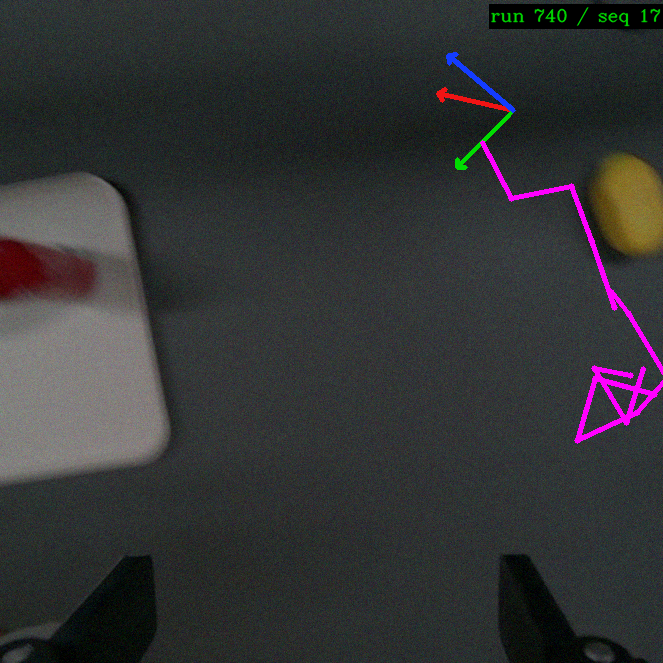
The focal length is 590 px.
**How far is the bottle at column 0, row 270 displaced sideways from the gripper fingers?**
9.3 inches left

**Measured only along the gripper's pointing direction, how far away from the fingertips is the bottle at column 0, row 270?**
10.1 inches

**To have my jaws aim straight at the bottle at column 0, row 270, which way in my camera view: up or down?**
Up

